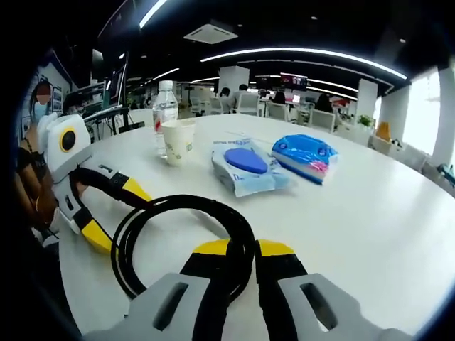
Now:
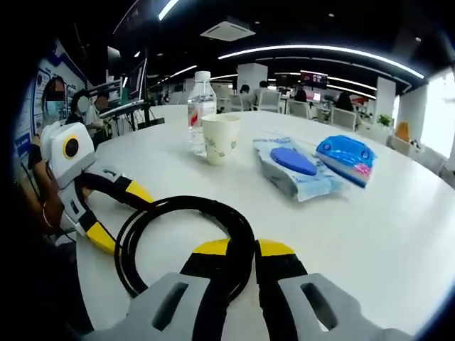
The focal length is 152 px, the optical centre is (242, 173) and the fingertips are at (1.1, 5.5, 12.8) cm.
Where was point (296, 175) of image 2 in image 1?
[239, 173]
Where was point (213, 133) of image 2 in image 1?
[170, 137]
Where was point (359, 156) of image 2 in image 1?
[315, 153]
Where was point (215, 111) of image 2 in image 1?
[176, 117]
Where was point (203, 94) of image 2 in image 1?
[165, 101]
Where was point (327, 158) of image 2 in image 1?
[282, 157]
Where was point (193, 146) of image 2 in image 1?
[157, 150]
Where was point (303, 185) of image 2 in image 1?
[241, 182]
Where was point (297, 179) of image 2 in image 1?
[238, 177]
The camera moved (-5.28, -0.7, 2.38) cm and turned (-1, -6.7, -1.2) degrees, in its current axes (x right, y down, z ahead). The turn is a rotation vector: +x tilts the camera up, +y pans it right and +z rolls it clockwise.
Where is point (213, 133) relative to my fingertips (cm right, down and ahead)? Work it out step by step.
Match in image 1: (170, 137)
Lens distortion: too large to triangulate
Depth by eye: about 23.9 cm
Right of the camera: about -4.7 cm
Down from the camera: about -6.6 cm
Offset = (right, down, depth) - fingertips = (-4.7, -6.6, 23.9) - (1.1, 5.5, 12.8) = (-5.8, -12.1, 11.1) cm
Between the fingers? no
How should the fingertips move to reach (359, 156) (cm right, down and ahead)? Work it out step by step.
Match in image 1: (315, 153)
Lens distortion: too large to triangulate
Depth by eye: about 23.5 cm
Right of the camera: about 23.3 cm
Down from the camera: about -3.4 cm
Offset = (right, down, depth) - fingertips = (23.3, -3.4, 23.5) - (1.1, 5.5, 12.8) = (22.2, -8.9, 10.7) cm
Between the fingers? no
